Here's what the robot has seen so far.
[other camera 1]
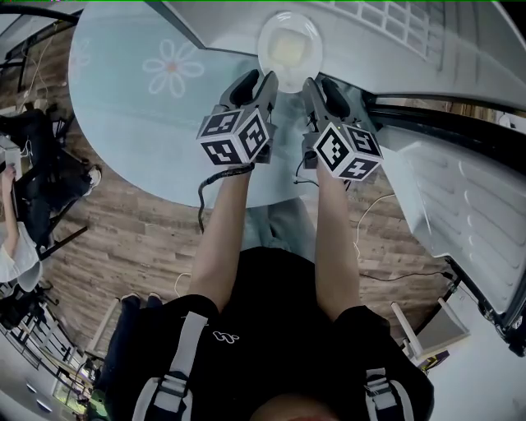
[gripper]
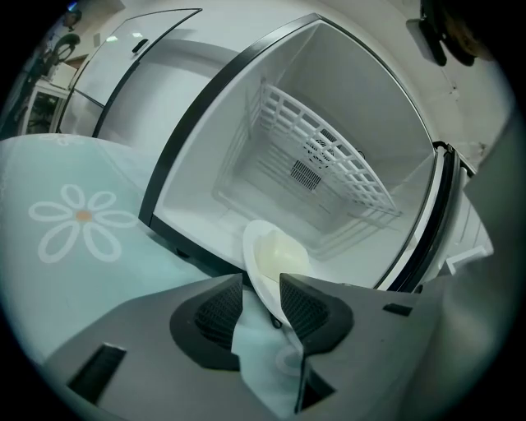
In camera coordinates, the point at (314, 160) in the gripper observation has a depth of 0.312 metres.
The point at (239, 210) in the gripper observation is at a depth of 0.314 metres.
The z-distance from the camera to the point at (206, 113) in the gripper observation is 0.101 metres.
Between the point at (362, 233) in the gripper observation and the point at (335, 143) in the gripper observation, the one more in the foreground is the point at (335, 143) in the gripper observation.
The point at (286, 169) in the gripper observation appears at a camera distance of 0.322 metres.
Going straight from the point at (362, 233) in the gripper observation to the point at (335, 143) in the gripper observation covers 0.232 metres.
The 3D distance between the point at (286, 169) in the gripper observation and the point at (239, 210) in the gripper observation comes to 0.164 metres.
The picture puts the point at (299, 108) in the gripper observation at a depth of 0.139 metres.
